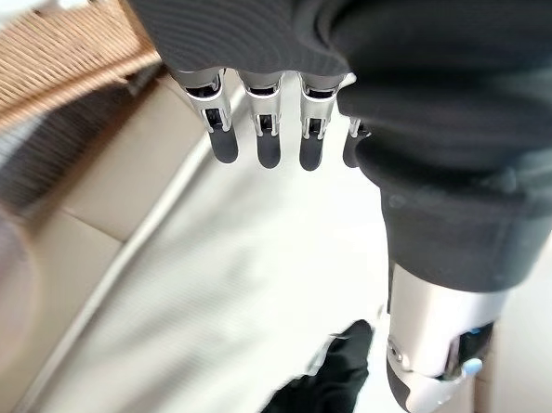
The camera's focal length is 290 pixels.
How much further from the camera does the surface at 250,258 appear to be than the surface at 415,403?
I'd say 28 cm.

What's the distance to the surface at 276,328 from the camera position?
The surface at 276,328 sits about 35 cm away.

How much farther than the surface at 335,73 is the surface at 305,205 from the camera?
Close to 32 cm.

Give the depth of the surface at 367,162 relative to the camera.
Maybe 6 cm.

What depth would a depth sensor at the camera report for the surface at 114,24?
Maybe 44 cm.

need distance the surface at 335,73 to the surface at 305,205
Somewhere around 33 cm.

